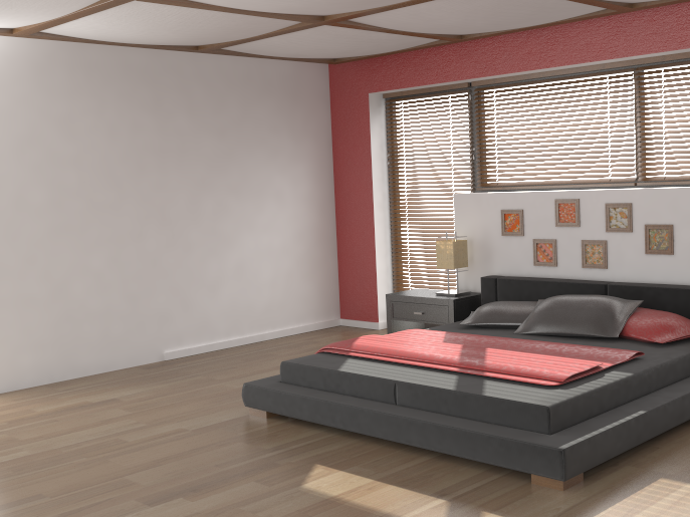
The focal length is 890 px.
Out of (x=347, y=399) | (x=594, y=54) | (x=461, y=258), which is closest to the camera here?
(x=347, y=399)

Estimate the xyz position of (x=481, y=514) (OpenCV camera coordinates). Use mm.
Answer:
(539, 1010, 3507)

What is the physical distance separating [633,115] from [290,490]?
3803mm

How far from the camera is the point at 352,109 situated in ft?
26.2

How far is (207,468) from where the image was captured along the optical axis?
4.29 metres

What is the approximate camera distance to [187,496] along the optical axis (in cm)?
391

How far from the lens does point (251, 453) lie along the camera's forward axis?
449 centimetres

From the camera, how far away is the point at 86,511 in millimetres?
3798

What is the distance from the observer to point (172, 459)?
176 inches

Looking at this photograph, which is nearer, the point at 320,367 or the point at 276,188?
the point at 320,367

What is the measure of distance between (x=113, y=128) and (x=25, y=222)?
3.18 ft

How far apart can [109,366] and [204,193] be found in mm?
1564

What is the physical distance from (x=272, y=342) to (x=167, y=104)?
215 centimetres

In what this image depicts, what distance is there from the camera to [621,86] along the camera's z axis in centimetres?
625

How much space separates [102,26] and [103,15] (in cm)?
27

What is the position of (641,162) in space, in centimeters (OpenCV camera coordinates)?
(211, -69, 624)

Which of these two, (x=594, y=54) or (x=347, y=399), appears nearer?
(x=347, y=399)

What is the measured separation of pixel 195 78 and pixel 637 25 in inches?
134

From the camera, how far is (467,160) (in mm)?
7308

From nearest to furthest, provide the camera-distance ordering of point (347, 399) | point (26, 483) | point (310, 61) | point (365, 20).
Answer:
1. point (26, 483)
2. point (347, 399)
3. point (365, 20)
4. point (310, 61)

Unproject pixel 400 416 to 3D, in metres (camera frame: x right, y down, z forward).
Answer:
(0.27, 0.77, 4.33)

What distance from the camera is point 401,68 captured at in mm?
7506

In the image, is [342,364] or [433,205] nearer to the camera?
[342,364]
